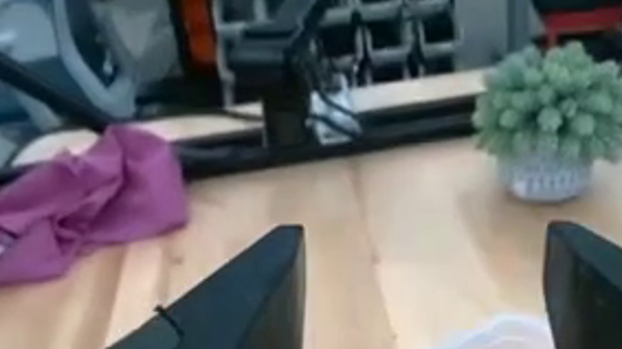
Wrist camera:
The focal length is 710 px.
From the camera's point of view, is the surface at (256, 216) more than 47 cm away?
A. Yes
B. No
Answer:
A
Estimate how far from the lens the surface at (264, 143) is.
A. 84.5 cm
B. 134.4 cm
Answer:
A
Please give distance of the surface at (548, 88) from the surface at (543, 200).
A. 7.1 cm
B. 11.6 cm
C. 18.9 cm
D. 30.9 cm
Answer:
B
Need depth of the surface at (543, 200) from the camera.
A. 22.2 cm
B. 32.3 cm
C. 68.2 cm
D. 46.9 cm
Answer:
C
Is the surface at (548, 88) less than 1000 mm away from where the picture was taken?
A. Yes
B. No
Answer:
A
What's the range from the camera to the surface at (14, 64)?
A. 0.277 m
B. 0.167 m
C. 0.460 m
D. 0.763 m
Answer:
D
